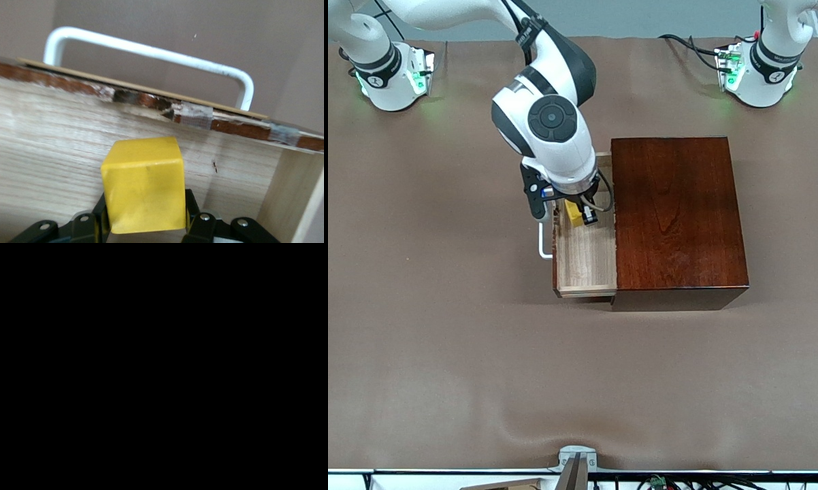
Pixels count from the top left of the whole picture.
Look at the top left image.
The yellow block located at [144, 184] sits 12.0 cm from the camera.
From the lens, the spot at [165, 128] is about 19.7 cm away.
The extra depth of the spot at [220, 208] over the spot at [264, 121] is 8.4 cm.
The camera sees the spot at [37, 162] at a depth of 20.1 cm.
